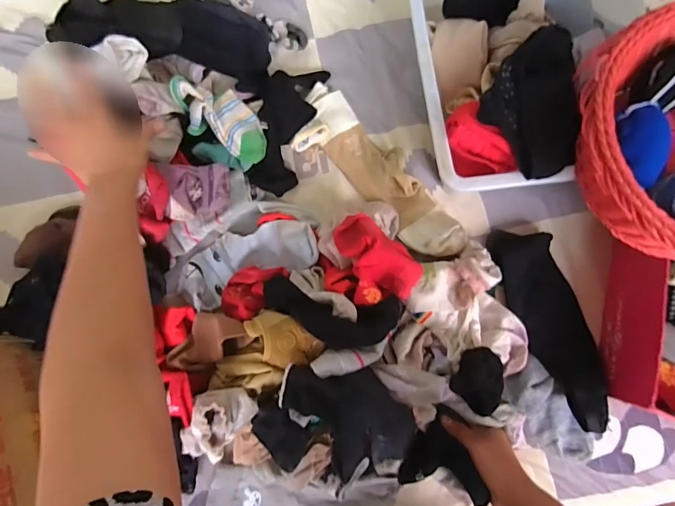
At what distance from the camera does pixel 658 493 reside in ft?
1.650

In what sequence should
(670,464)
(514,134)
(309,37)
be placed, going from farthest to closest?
(309,37)
(670,464)
(514,134)

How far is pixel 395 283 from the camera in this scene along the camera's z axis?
481mm

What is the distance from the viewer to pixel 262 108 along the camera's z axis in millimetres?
554

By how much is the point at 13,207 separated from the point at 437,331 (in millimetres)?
639

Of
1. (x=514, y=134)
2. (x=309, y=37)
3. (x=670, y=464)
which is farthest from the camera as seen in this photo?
(x=309, y=37)

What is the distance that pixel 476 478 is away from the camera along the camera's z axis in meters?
0.475

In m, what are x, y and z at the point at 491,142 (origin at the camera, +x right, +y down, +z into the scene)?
(0.178, -0.128, 0.466)

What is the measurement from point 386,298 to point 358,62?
0.375 meters

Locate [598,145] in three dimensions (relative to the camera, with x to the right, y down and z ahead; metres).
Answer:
(0.244, -0.101, 0.376)

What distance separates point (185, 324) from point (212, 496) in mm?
215

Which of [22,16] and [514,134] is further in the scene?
[22,16]

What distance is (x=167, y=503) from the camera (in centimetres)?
23.7

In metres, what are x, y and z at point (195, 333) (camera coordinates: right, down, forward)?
(-0.183, 0.103, 0.513)

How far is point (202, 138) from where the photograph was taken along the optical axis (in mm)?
565

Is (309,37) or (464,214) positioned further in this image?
(309,37)

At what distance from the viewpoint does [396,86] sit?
0.601 metres

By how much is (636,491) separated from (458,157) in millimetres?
474

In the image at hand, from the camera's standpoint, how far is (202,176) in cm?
52.2

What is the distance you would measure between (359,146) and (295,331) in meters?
0.278

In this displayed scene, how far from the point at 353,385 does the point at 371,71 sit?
17.94 inches

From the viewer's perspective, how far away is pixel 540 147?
0.444m

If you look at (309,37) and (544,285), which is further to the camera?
(309,37)
